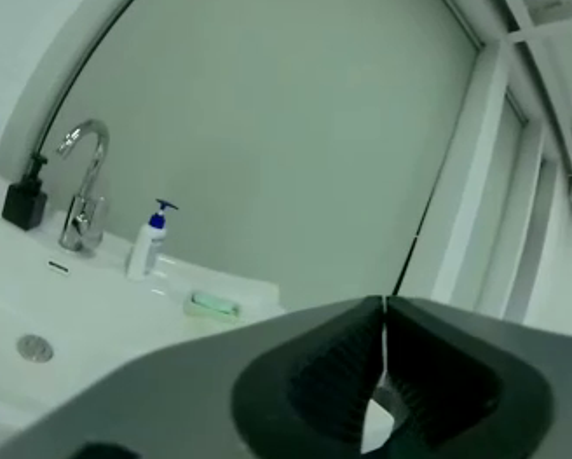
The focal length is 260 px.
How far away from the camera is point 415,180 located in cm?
121.0

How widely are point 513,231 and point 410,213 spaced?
1165 mm

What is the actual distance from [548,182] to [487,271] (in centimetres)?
145.0

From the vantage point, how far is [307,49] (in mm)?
843

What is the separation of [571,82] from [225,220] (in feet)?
8.881

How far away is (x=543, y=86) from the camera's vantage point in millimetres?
1283

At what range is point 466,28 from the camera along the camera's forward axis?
1.077 metres

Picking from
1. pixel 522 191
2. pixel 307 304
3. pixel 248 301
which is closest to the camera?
pixel 248 301

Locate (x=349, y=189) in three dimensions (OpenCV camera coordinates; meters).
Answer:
(0.255, -0.162, 1.062)

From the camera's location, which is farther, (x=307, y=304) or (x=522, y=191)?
(x=522, y=191)

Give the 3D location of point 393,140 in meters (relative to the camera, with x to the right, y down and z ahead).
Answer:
(0.478, -0.407, 1.093)

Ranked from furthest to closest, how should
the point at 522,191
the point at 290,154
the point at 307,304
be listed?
the point at 522,191
the point at 307,304
the point at 290,154

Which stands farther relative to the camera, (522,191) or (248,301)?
(522,191)

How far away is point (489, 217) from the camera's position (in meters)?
1.557

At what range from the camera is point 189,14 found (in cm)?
68.7

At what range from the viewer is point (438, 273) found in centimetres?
115.4

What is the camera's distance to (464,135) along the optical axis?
117.3 centimetres

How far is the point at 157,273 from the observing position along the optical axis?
62.5 cm

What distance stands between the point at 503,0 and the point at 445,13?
0.478 m

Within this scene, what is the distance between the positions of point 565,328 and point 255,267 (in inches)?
153.92

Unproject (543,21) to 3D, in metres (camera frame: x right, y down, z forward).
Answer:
(1.503, -1.278, 0.761)

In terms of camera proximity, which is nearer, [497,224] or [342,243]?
[342,243]

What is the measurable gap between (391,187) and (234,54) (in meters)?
0.862
